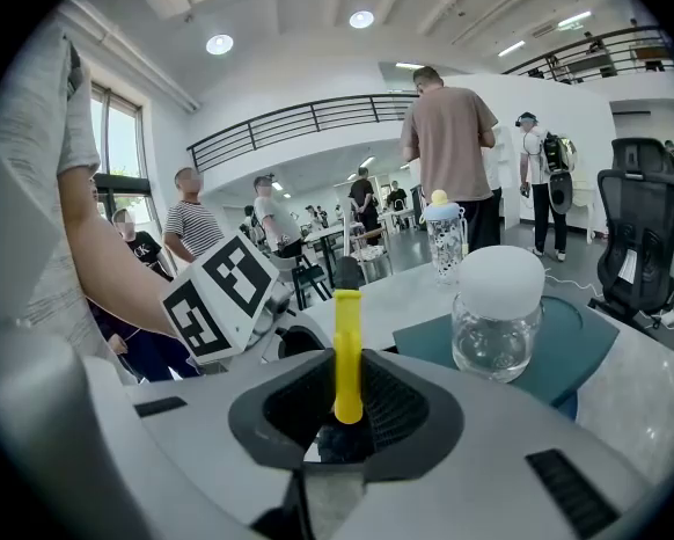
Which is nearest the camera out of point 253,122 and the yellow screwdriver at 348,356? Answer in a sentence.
That would be the yellow screwdriver at 348,356.
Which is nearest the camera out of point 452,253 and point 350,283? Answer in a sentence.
That would be point 350,283.
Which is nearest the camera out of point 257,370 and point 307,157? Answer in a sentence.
That would be point 257,370.
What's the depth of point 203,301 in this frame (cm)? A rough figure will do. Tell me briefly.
9 cm.
